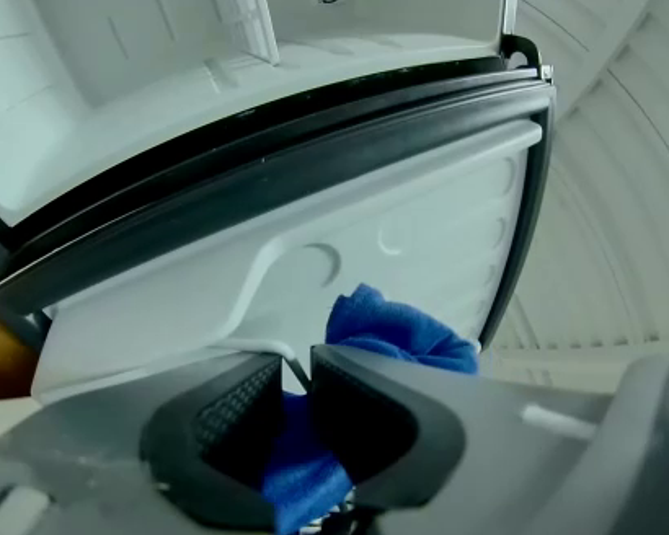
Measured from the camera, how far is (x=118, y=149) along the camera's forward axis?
0.096 m

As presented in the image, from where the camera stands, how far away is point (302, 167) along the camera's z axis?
10.5cm

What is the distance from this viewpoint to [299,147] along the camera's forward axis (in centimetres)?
10.2

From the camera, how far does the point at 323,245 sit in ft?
0.494

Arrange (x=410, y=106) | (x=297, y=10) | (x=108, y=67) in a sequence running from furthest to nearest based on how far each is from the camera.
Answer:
(x=297, y=10)
(x=108, y=67)
(x=410, y=106)

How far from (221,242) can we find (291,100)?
9.4 cm

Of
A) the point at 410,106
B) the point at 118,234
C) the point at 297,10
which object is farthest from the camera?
the point at 297,10

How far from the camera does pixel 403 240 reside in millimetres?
178

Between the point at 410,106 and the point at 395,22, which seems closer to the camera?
the point at 410,106

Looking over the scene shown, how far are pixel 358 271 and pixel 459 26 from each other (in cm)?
23.9

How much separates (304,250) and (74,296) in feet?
0.459

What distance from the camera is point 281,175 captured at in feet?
0.340

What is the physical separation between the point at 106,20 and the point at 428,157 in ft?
1.170

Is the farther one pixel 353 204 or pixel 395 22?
pixel 395 22

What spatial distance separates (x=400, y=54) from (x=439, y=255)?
6.24 inches

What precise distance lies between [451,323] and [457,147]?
0.233 meters

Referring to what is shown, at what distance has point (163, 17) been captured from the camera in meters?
0.144

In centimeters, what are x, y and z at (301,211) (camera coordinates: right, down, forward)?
(-1.6, -2.8, 11.9)

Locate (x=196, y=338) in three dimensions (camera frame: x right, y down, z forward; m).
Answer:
(-0.059, 0.034, 0.099)

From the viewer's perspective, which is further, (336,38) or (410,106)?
(336,38)

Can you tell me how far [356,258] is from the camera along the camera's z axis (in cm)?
16.9

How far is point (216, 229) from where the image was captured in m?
0.107

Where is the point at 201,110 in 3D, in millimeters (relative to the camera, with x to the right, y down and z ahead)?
(-72, -86, 105)
